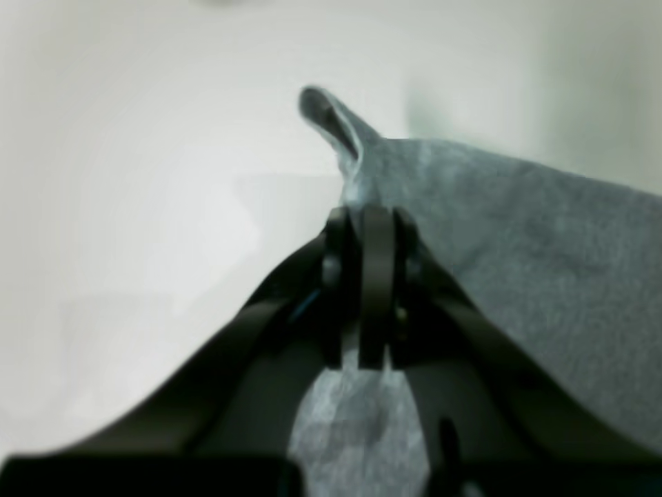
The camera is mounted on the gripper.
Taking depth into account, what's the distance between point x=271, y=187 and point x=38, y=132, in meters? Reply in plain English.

Measured point to point, point x=271, y=187 and point x=38, y=132 are 0.123m apart.

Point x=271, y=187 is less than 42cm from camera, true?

Yes.

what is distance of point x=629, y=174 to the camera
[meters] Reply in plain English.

Point x=629, y=174 sits 0.200m from the camera.

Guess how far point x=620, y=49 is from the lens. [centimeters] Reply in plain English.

Along the camera's viewing axis, point x=620, y=49 is 20.7cm out.

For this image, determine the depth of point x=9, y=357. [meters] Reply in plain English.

Relative to the camera, point x=9, y=357 sits at a depth of 0.198m.

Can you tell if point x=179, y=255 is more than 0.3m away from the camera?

No.

